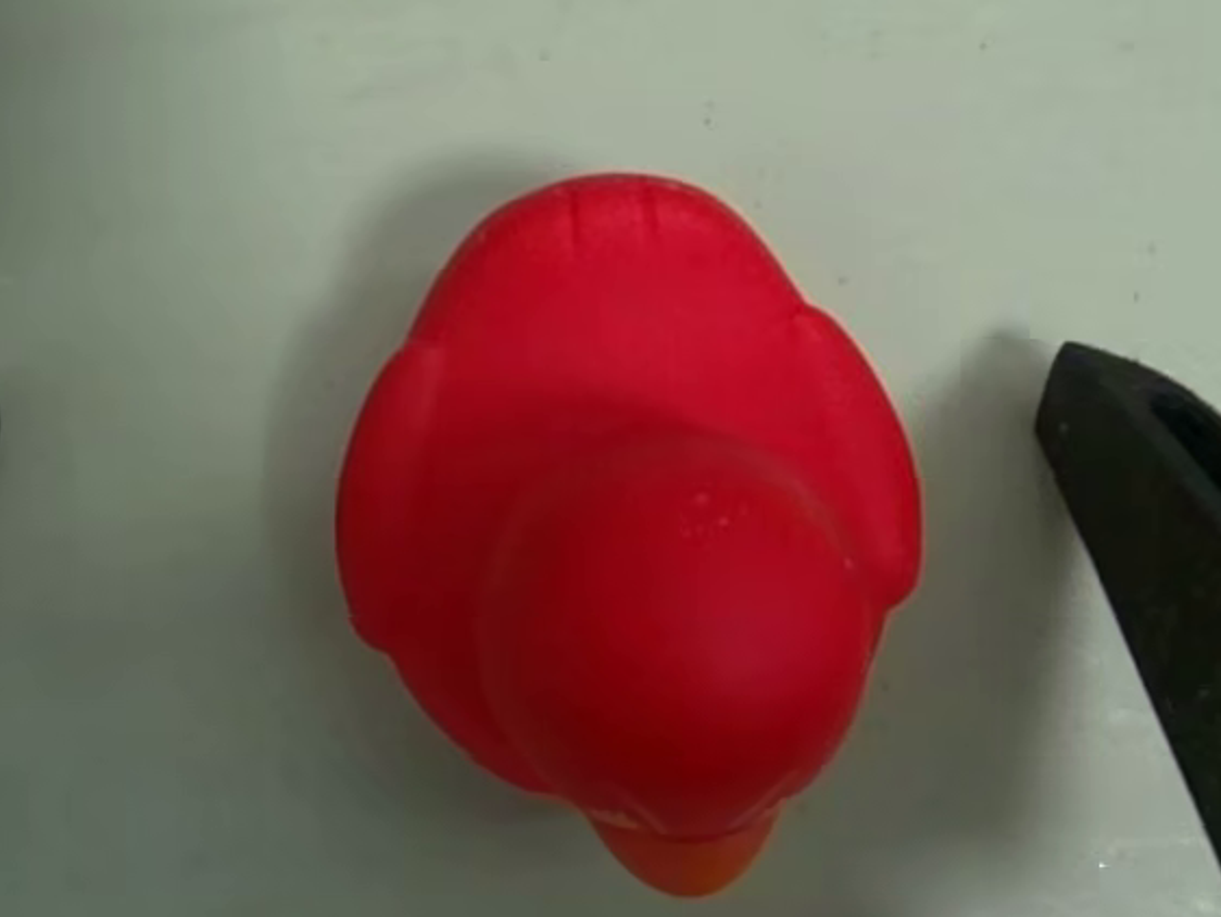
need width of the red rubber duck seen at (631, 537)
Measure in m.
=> That'd be about 0.041 metres.
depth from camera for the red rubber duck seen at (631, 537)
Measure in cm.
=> Roughly 8.9 centimetres from the viewpoint.
